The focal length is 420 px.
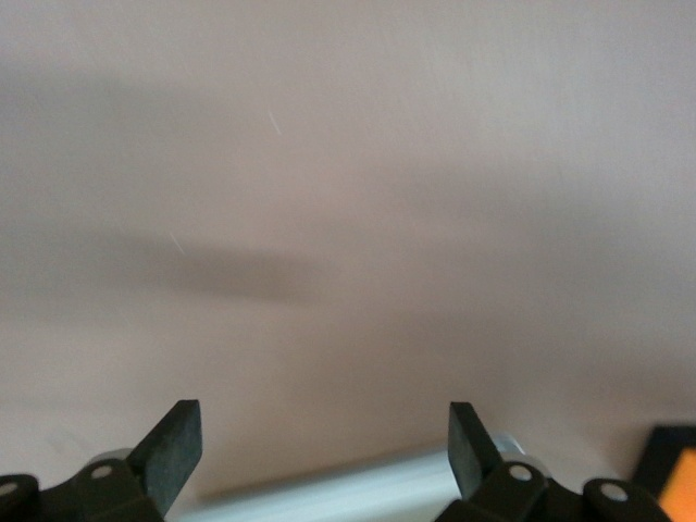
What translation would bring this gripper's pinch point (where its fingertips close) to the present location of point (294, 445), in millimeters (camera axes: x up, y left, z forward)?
(-80, 35, 168)

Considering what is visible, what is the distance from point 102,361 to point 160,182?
0.134m

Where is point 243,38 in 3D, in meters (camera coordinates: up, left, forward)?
(0.122, 0.058, 0.225)

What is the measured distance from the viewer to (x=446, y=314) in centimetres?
30.3

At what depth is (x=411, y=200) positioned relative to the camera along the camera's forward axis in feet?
0.880

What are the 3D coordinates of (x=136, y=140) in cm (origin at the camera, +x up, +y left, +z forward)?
(7.1, 12.2, 23.7)

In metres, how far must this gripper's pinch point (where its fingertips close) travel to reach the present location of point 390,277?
0.139

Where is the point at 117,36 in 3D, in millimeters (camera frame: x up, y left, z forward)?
(120, 122, 218)

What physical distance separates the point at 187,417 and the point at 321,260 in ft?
0.496

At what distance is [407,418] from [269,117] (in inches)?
9.59

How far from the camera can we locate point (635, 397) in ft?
1.164

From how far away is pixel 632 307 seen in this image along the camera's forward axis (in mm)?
319

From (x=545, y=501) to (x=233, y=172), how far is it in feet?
0.725

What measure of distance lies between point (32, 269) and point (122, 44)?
146mm

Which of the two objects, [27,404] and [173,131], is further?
[27,404]

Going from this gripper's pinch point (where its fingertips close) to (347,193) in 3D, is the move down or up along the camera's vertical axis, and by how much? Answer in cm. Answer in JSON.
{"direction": "up", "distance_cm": 10.7}

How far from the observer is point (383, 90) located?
0.242m

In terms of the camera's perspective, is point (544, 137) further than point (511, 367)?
No

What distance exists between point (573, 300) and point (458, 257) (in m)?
0.100

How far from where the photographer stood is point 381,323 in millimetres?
299

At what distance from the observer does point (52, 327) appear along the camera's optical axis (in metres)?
0.273

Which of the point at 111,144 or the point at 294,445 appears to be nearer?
the point at 111,144

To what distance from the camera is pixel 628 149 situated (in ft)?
0.892

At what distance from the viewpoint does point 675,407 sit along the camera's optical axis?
36.4 centimetres

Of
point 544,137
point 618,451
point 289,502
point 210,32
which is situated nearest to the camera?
point 210,32

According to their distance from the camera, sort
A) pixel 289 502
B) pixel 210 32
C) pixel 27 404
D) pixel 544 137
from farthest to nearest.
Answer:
pixel 289 502 → pixel 27 404 → pixel 544 137 → pixel 210 32

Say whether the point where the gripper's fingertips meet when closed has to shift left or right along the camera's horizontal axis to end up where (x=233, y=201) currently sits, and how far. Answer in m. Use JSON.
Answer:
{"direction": "left", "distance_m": 0.061}
